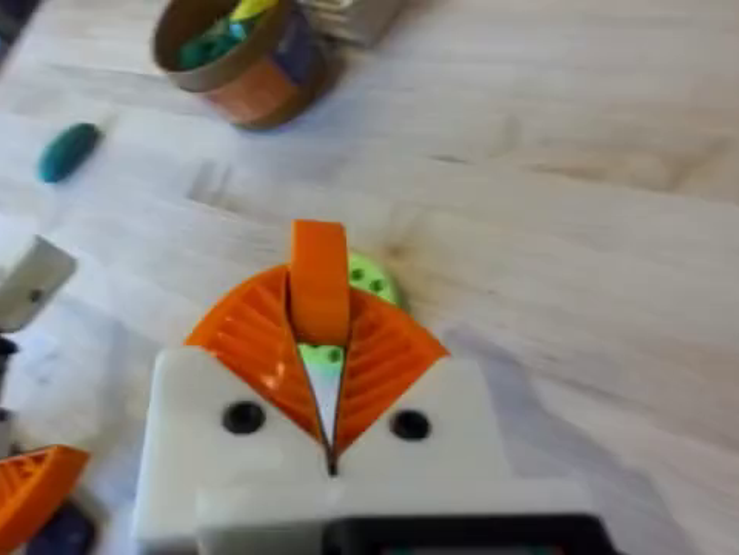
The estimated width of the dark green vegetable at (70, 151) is 4cm.
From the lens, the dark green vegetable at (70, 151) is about 66cm away.
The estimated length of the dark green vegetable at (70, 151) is 9cm.
